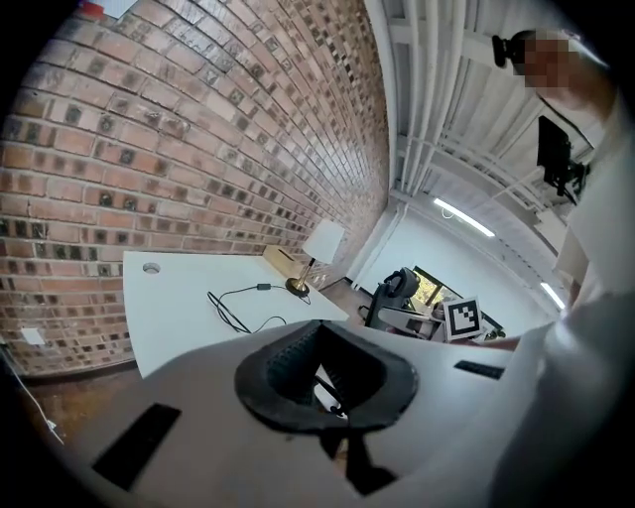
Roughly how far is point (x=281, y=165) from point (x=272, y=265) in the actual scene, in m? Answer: 0.531 m.
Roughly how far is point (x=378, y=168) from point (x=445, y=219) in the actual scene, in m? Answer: 2.113 m.
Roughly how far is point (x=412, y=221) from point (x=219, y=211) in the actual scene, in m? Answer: 3.878 m.
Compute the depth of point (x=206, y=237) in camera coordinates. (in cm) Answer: 52.9 cm.
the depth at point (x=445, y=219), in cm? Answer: 252.3 cm.
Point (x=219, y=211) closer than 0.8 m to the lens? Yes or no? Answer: Yes.
